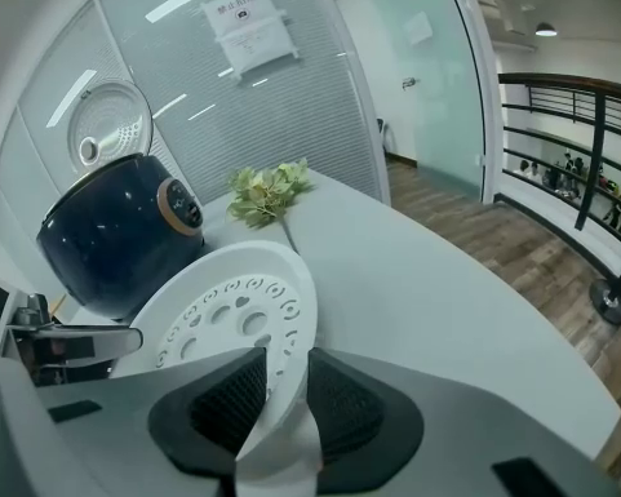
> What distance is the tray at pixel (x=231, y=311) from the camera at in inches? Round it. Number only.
7
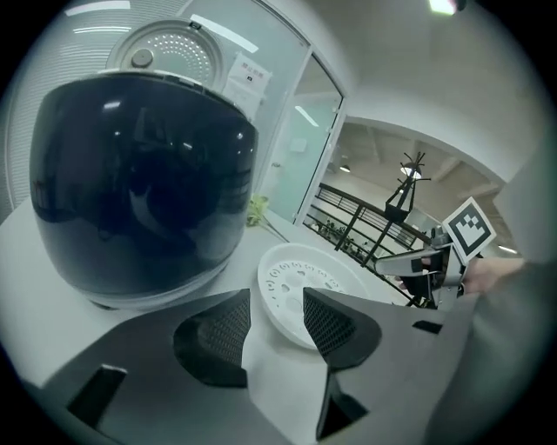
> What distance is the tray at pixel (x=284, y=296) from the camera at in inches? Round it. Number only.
8
